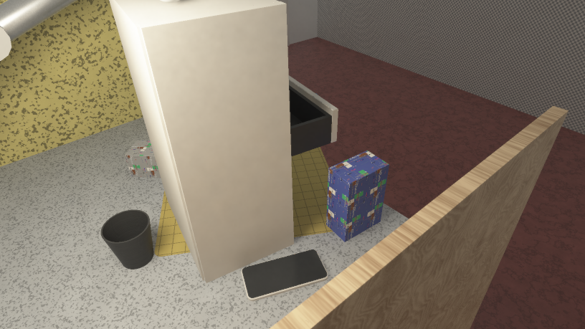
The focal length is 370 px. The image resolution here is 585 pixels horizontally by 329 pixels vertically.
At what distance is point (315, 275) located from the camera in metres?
0.719

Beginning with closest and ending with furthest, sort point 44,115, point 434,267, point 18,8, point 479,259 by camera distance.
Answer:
point 434,267, point 479,259, point 18,8, point 44,115

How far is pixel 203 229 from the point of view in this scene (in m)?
0.646

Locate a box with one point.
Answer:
[355, 194]

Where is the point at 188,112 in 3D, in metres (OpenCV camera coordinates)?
(-0.145, -0.072, 0.520)

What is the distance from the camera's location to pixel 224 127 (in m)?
0.562

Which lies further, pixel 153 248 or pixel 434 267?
pixel 153 248

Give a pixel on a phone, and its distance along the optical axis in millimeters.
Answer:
(283, 274), 722 millimeters

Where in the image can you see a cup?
[126,230]

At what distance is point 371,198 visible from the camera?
2.527 feet

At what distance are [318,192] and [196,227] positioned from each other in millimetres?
372

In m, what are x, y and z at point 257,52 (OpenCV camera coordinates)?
(-0.050, -0.158, 0.526)

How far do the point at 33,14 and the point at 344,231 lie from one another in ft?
2.592

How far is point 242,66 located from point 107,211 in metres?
0.579

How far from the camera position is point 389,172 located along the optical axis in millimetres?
2339

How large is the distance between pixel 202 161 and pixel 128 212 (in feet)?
0.939

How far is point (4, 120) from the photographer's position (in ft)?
3.314

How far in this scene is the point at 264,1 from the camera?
52.8 centimetres

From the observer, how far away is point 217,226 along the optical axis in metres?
0.659

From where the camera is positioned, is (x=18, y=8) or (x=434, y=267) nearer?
(x=434, y=267)
